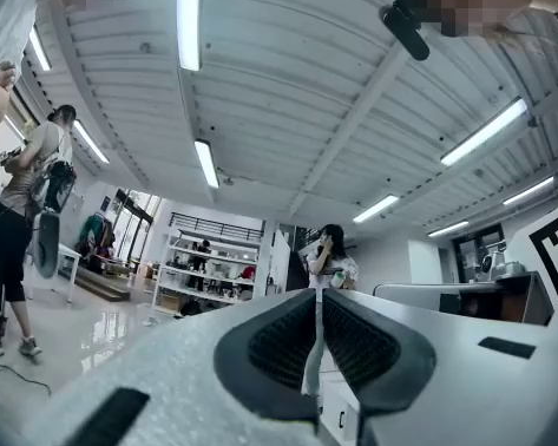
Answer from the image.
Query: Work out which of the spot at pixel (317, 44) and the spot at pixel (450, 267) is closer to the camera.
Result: spot at pixel (317, 44)
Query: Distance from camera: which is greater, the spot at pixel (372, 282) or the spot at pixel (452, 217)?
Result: spot at pixel (372, 282)
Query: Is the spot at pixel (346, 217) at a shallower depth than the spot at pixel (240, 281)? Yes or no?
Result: No.
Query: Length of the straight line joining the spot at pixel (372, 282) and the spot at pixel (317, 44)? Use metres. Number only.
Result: 5.98
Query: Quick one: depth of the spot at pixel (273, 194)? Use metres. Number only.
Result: 4.02
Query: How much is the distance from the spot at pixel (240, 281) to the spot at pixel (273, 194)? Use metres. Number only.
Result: 2.02
